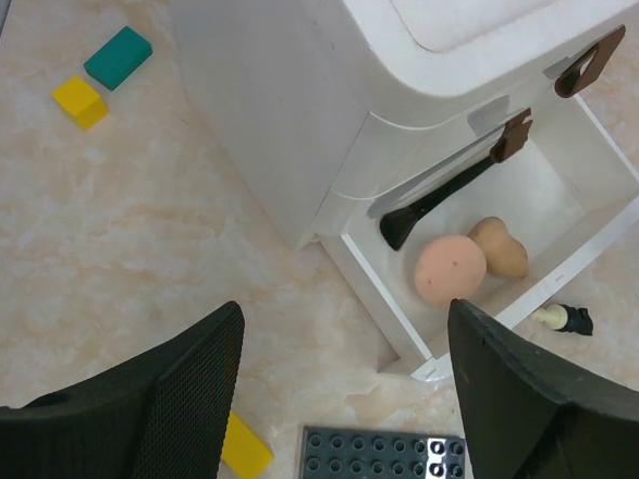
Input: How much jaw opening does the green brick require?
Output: About 3.0cm
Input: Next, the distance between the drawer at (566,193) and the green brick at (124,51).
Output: About 40.5cm
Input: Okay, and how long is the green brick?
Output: About 5.1cm
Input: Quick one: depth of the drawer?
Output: About 44.0cm
